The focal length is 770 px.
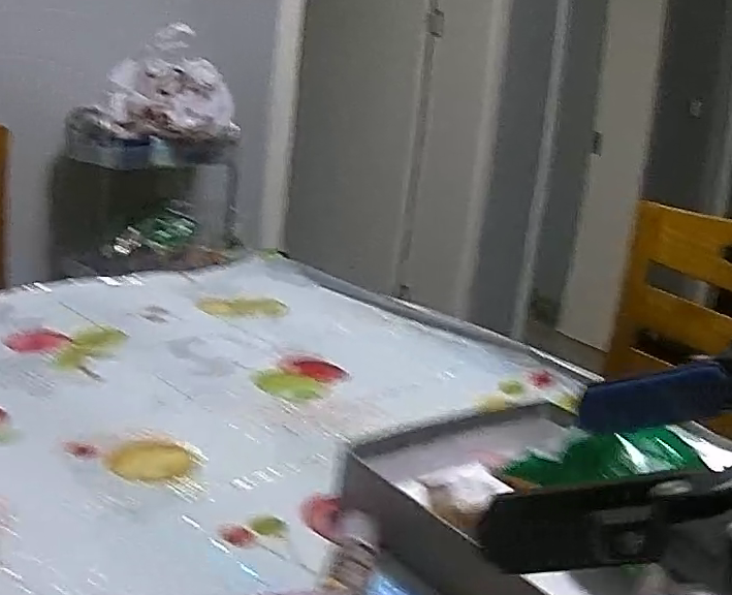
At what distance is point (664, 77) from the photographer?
3342 mm

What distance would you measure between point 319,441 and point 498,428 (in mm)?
121

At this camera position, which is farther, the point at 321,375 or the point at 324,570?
the point at 321,375

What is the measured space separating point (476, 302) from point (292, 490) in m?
2.37

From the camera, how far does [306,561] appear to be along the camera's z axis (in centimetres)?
36.9

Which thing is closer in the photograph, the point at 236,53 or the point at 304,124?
the point at 236,53

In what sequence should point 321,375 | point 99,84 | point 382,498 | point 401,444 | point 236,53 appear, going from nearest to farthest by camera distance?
point 382,498
point 401,444
point 321,375
point 99,84
point 236,53

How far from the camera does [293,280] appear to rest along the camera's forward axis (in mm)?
846

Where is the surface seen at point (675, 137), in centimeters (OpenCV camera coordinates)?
(155.5, -83.4, 355.6)

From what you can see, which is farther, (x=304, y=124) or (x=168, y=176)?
(x=304, y=124)

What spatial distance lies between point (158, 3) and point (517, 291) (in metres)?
1.80

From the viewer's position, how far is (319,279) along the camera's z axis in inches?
32.33

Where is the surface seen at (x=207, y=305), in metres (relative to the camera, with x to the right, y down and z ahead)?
(-0.158, 0.007, 0.757)

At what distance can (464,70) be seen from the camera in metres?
2.56

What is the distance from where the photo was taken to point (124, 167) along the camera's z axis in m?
1.44

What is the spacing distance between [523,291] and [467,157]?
2.099 ft

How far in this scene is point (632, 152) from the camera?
3412mm

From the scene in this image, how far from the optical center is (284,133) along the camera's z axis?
1.98m

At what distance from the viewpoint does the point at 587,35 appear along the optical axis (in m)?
3.27

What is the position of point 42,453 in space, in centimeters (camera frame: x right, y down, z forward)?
(-19.5, 9.2, 42.7)

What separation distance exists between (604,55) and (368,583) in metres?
3.54

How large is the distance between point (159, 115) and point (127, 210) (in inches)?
9.96

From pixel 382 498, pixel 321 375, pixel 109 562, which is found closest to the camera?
pixel 109 562
